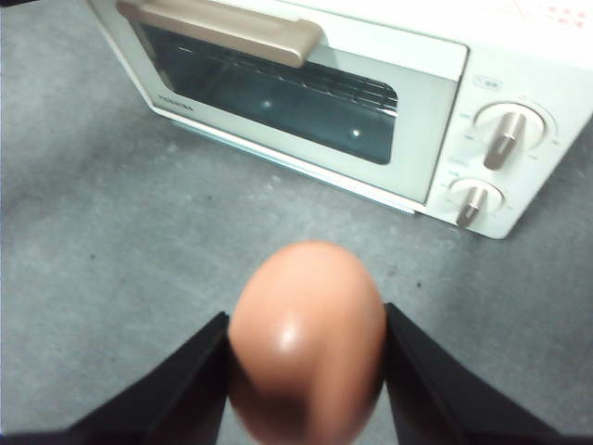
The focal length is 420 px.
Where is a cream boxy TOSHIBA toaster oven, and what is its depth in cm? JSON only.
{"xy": [437, 108], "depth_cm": 24.8}
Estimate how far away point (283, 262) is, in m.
0.10
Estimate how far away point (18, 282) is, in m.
0.40
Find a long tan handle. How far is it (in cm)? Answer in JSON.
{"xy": [281, 41], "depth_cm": 23.0}
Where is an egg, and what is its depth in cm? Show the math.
Location: (308, 324)
Edge pixels: (230, 343), (384, 343)
Size in pixels = 384 − 230 = 154 px
True size ≈ 3.7 cm
Distance from the camera = focal length × true size / size in pixels = 420 × 3.7 / 154 = 10.1 cm
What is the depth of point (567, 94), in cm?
19.8
